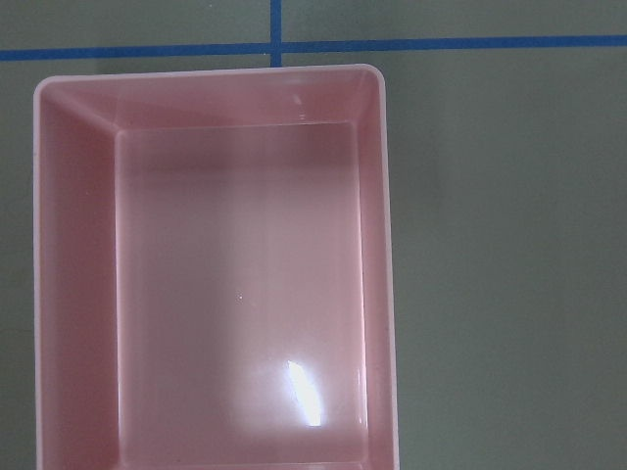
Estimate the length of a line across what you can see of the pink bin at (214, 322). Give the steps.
Physical size ≈ 24.6 cm
Opposite edges: (36, 274), (390, 266)
Size in the image = sqrt((390 - 36)^2 + (274 - 266)^2) = 354 px
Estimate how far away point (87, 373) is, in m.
0.36
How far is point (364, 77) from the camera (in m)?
0.32
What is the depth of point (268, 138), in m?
0.41
